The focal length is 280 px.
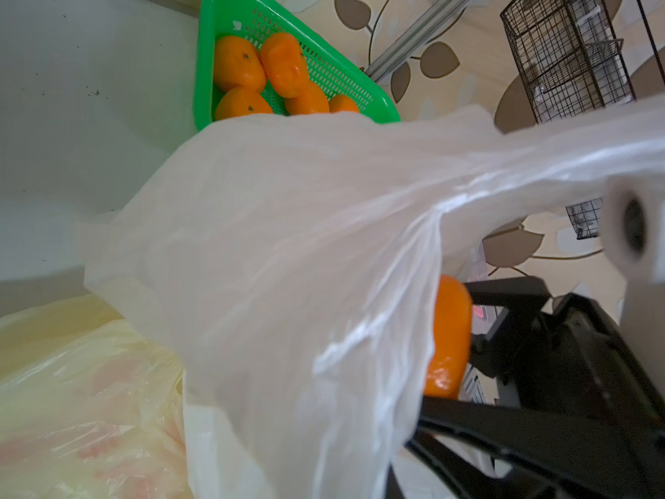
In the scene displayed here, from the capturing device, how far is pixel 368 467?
2.53 inches

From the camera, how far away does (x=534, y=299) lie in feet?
0.502

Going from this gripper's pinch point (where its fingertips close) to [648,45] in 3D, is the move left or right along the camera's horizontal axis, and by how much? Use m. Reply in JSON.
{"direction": "right", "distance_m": 0.492}

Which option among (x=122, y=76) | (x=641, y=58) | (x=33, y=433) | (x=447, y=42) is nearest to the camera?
(x=33, y=433)

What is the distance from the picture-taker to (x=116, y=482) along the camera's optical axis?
0.836ft

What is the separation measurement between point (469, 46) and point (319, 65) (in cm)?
37.2

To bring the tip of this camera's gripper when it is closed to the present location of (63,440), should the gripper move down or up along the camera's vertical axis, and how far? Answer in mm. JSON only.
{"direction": "down", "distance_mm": 93}

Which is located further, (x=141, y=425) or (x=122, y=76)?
(x=122, y=76)

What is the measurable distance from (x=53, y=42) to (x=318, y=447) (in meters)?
0.436

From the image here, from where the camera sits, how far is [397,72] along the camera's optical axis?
0.710m

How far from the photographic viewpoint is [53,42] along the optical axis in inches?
11.91

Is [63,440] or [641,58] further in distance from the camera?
[641,58]

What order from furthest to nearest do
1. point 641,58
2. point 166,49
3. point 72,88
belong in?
point 641,58 → point 166,49 → point 72,88

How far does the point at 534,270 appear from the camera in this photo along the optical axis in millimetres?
579

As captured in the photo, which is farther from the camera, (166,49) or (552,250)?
(552,250)

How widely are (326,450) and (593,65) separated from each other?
658 mm

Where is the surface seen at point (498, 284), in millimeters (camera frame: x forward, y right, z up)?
(166, 104, -20)

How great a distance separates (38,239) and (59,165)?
6.9 centimetres

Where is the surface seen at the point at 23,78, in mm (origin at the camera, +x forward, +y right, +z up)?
(281, -287, 150)

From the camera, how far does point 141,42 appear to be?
0.359 metres

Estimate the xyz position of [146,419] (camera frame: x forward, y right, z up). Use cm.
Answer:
(27.7, -17.4, -15.0)

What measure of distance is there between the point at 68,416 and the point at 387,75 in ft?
2.682

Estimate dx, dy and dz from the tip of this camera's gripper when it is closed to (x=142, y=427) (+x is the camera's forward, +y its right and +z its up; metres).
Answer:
(0.179, -0.184, -0.105)

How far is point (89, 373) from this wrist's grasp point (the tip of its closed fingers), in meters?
0.279

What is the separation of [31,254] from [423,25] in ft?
2.483

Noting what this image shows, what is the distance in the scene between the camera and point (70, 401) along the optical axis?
24.9 cm

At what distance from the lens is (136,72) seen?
1.138ft
